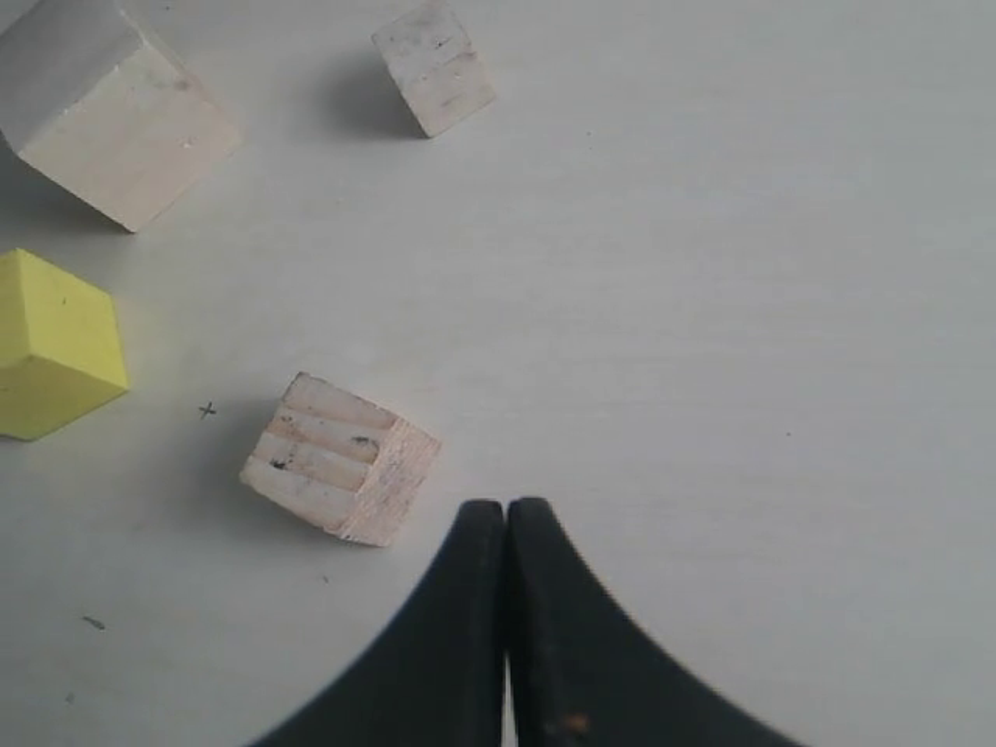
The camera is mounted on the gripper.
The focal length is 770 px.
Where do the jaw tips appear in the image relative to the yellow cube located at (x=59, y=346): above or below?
below
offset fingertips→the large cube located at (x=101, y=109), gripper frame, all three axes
left 0.182 metres, up 0.050 metres, forward 0.278 metres
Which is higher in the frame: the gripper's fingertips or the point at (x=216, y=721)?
the gripper's fingertips
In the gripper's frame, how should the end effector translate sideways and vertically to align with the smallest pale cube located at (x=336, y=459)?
left 0.060 metres, down 0.069 metres
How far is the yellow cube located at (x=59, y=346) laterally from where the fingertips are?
left 0.199 metres
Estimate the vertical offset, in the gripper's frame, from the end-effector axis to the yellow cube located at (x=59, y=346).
down 0.051 metres
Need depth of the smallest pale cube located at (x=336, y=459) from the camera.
0.291 metres
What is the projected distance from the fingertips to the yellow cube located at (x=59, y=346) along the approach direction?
0.234 metres
